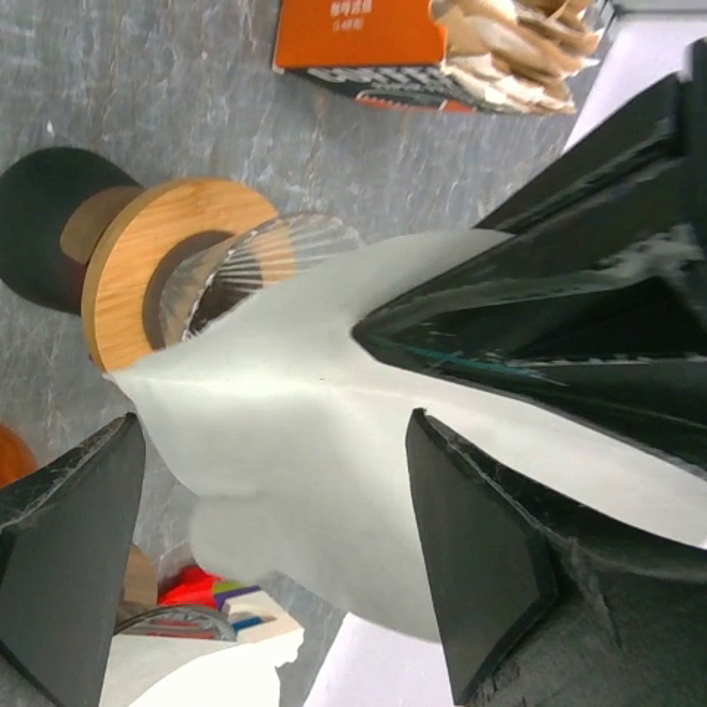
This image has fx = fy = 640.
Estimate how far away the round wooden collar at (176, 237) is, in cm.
24.7
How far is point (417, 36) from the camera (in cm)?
33.0
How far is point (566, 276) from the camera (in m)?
0.100
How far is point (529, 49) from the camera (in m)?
0.345
